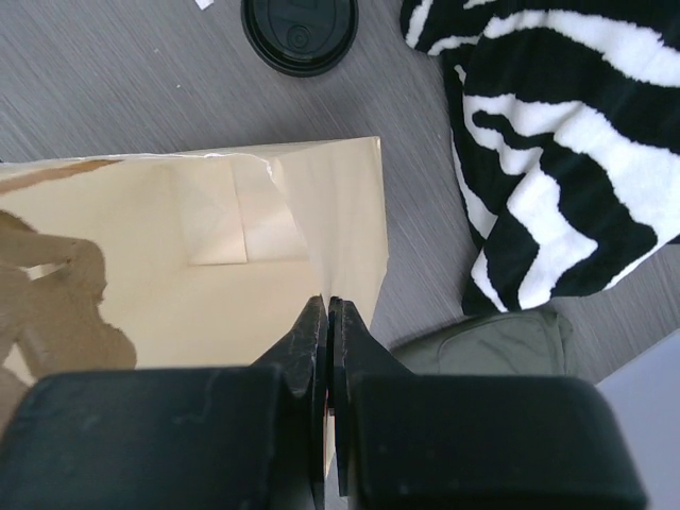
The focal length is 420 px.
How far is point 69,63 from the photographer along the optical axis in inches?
14.57

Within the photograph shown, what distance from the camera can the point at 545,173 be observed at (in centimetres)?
34.1

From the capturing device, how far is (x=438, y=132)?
447 millimetres

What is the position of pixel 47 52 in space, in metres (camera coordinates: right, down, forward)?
(-0.261, -0.179, 0.365)

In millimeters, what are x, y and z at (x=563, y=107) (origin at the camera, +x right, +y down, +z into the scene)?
(166, -110, 308)

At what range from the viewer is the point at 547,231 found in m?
0.380

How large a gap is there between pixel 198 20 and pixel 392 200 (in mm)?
256

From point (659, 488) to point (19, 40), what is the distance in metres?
0.810

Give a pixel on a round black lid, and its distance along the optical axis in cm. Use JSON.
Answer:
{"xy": [299, 30], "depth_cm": 30.4}

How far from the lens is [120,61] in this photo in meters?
0.377

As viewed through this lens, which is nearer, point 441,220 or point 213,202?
point 213,202

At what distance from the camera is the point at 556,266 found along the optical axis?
1.316ft

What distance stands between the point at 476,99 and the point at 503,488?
0.368 metres

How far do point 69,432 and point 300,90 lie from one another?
1.375 ft

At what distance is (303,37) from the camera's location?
30.5cm

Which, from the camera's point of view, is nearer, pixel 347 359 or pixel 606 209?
pixel 347 359

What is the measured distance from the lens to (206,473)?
3.0 cm

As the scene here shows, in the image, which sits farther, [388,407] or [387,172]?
[387,172]
